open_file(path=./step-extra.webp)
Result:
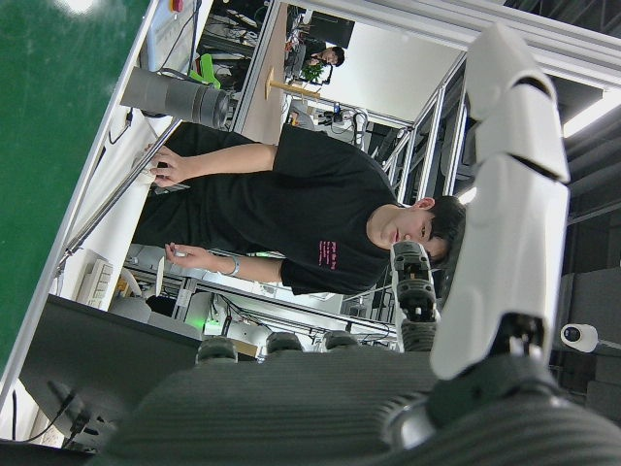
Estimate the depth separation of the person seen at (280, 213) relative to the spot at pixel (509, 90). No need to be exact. 51 inches
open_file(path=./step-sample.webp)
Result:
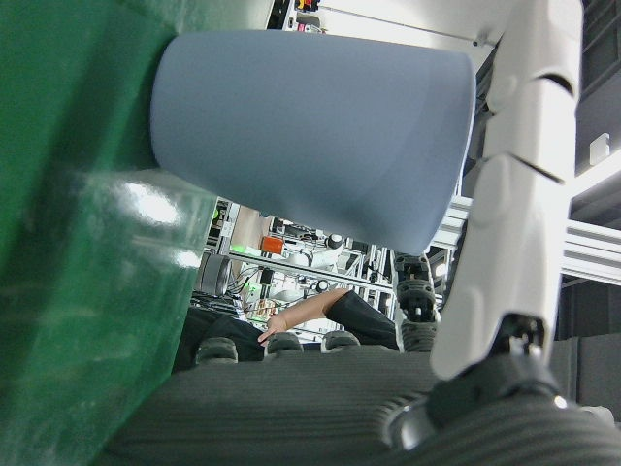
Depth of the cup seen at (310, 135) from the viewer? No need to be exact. 6 inches
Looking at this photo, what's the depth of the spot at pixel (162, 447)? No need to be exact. 4 inches
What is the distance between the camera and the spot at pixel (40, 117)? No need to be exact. 4 inches
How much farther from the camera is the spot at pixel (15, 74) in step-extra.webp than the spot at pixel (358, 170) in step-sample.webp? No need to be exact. 2 inches
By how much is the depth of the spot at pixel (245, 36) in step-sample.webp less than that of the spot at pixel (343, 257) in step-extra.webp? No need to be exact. 50 inches
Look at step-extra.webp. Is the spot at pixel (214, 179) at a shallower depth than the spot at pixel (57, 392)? no
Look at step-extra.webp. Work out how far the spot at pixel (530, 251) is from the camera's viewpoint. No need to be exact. 4 inches
